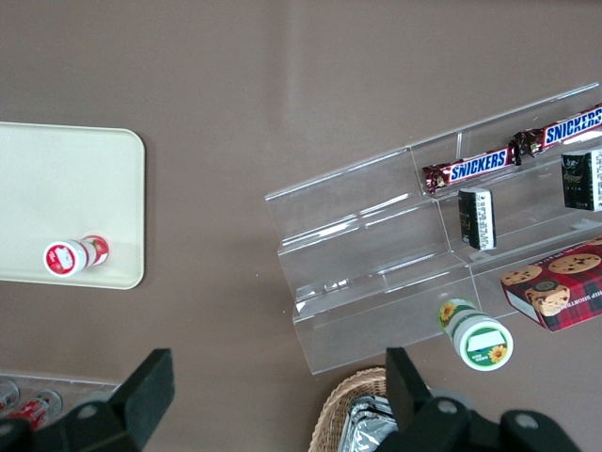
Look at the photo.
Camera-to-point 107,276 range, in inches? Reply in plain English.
The camera is 24.6 in from point 107,276.
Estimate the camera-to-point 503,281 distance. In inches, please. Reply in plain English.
Estimated at 17.8 in.
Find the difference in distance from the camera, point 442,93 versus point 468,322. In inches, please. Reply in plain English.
About 8.2 in.
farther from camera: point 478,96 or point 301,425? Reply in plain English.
Point 301,425 is further.
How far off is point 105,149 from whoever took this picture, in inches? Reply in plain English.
Its depth is about 23.4 in.
